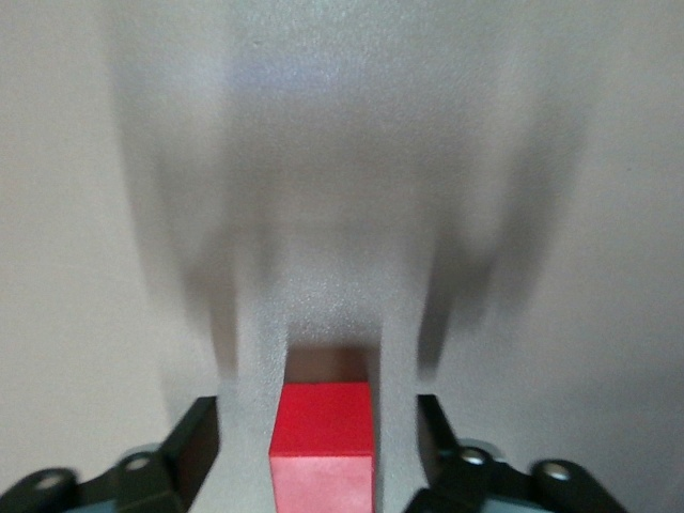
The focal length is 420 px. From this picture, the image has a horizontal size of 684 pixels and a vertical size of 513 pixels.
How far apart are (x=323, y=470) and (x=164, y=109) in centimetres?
12.7

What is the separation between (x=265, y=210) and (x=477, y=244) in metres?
0.07

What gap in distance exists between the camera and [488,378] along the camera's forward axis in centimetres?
16.4

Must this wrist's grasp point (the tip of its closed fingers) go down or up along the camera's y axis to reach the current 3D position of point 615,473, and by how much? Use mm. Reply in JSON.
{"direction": "down", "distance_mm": 36}

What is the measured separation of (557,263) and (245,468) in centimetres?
15.6

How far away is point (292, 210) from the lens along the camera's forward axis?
140mm

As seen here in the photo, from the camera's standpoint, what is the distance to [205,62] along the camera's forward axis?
123mm

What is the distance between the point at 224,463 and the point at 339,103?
15.8cm

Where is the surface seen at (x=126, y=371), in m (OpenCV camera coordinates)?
(-0.087, 0.045, 0.165)

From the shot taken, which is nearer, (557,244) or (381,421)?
(557,244)

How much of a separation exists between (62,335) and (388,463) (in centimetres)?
14.4

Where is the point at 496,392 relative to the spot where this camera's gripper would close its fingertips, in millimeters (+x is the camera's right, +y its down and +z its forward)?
(72, -5, 2)

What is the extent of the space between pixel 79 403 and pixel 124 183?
3.93 inches

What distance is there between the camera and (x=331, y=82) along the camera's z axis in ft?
0.41

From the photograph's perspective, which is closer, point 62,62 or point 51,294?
point 62,62

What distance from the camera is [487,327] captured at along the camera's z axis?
15.5cm

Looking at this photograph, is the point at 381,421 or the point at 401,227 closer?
the point at 401,227

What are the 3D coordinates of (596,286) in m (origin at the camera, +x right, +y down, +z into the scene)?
(0.091, 0.010, 0.148)

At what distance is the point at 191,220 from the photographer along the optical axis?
0.14 metres

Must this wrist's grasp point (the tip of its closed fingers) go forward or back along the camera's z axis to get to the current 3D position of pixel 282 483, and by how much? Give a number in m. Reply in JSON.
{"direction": "back", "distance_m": 0.026}

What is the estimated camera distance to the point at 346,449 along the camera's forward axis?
0.445 ft

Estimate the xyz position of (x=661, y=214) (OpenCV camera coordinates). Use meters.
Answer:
(0.107, -0.015, 0.138)

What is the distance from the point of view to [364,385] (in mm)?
162

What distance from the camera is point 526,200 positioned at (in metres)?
0.14

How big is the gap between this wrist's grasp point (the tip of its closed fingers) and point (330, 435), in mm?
24
